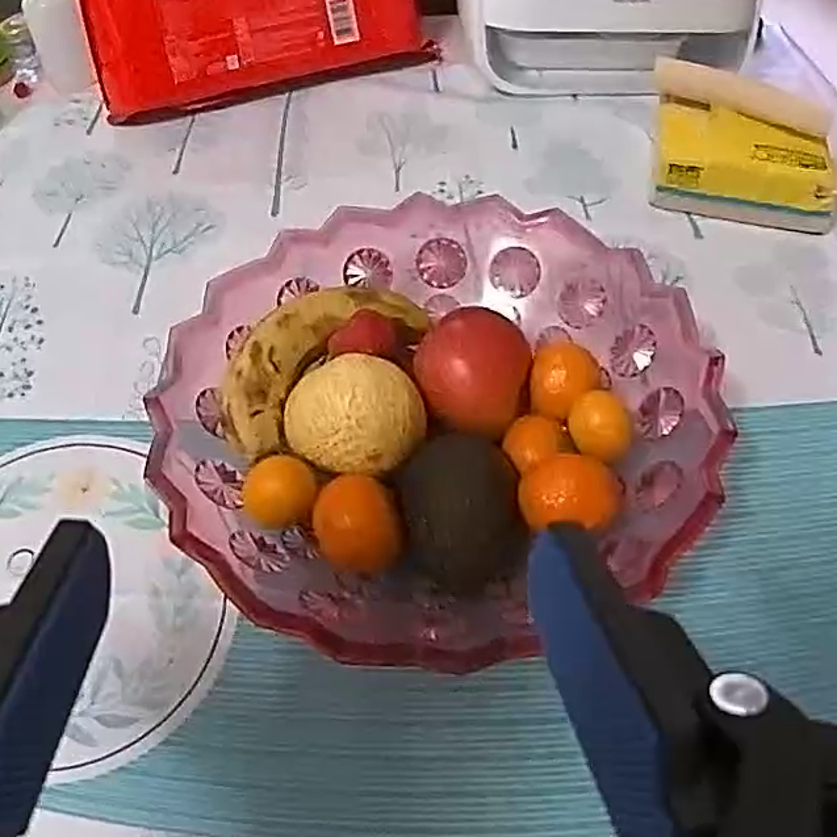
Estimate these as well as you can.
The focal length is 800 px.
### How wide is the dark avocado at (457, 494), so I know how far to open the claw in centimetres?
Around 5.0 cm.

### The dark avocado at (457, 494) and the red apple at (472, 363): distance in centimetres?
Around 7.0 cm.

